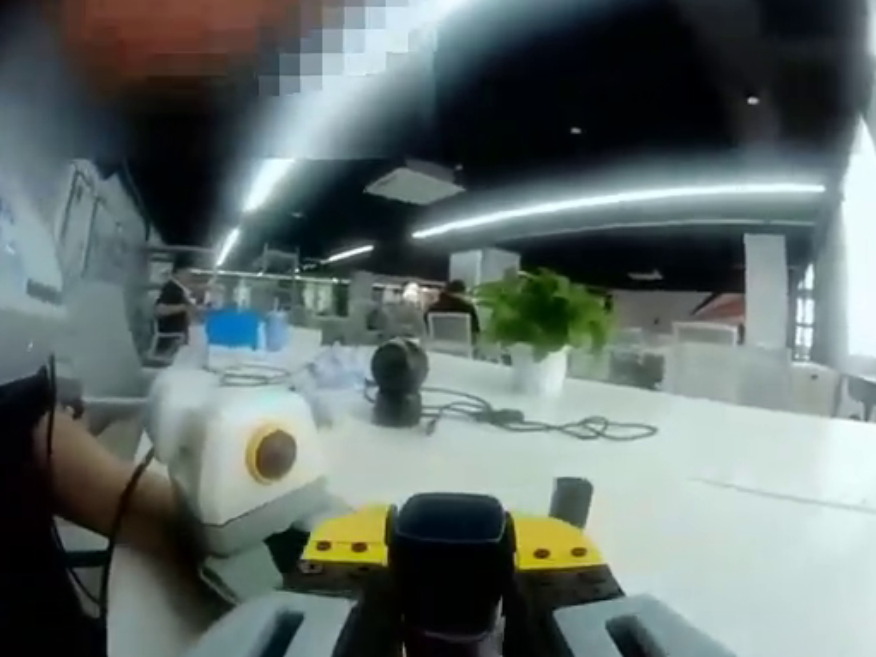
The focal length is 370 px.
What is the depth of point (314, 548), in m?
0.07
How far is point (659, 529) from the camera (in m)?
0.28
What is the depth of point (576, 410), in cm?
77.0
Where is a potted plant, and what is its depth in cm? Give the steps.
Position in the image: (544, 316)
Opposite edges: (506, 345), (600, 298)
Span in pixels = √((600 − 506)² + (345 − 298)²) = 105 px
Physical span ≈ 26.3 cm
Distance = focal length × physical span / span in pixels = 370 × 26.3 / 105 = 92.7 cm
